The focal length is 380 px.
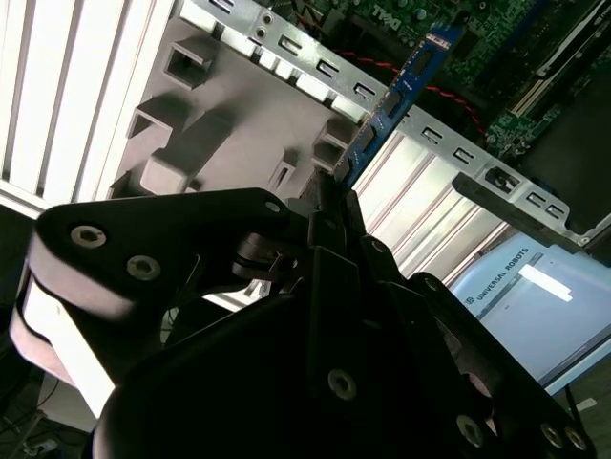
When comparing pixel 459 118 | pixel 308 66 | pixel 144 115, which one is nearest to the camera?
pixel 308 66

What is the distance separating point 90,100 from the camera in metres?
0.38

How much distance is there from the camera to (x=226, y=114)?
0.37 metres

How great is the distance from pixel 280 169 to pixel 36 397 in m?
2.41

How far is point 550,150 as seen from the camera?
331mm

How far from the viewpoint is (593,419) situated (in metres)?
1.85

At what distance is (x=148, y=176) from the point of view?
26.0 cm

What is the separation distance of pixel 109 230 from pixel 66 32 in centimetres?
37.3

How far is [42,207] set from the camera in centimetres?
45.6

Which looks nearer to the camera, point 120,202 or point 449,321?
point 120,202

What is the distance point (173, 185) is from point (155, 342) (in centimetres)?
20.5

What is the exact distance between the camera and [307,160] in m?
0.39

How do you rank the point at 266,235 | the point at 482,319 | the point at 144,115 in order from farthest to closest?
the point at 482,319 → the point at 144,115 → the point at 266,235

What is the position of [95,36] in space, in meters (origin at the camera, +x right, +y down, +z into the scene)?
(-0.194, -0.177, 0.348)

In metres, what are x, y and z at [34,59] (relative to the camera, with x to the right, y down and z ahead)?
(-0.262, -0.163, 0.363)

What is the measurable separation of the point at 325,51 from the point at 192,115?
0.23 meters

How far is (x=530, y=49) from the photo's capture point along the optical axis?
276 mm

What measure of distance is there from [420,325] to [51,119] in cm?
44.6

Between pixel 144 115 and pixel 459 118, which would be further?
pixel 144 115

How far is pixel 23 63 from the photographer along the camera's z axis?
366 millimetres

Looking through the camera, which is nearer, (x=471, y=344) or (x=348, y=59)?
(x=471, y=344)

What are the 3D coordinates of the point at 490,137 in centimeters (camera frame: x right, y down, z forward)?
(17.6, -8.5, 35.5)

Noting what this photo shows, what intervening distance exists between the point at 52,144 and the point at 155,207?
1.347 feet
